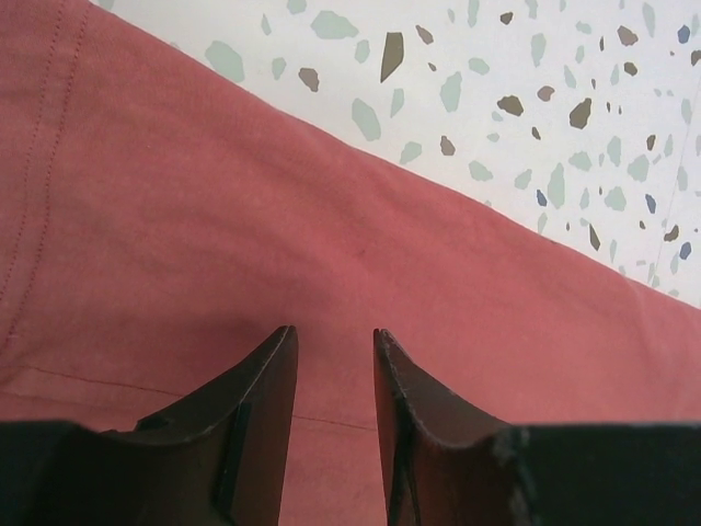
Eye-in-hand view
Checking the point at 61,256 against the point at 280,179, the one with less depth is the point at 61,256.
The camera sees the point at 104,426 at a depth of 159 millimetres.
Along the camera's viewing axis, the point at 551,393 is 264 millimetres out.
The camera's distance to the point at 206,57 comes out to 170 millimetres.
